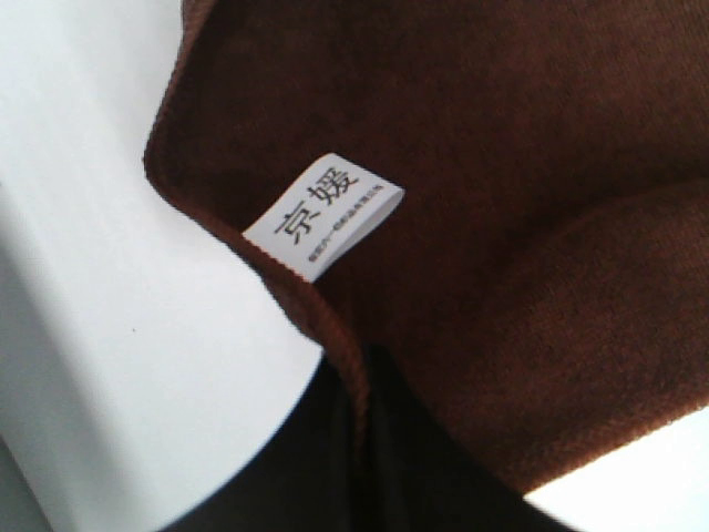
pixel column 168, row 33 range from camera: 193 millimetres
front-most of pixel column 397, row 441, pixel column 135, row 103: pixel column 397, row 441
more remote of pixel column 230, row 508 and pixel column 119, row 500: pixel column 119, row 500
distance pixel column 119, row 500 to pixel column 135, row 103: 168 millimetres
